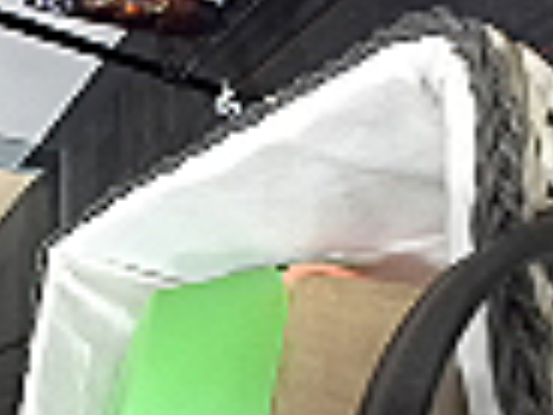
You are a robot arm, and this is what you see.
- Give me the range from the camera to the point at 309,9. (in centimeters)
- 102 centimeters
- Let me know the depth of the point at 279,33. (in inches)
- 43 inches
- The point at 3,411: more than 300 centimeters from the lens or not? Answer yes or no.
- no
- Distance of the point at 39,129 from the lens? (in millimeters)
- 1716 millimeters
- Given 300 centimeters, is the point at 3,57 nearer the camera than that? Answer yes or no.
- yes
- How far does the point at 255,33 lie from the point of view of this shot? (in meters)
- 1.14 meters
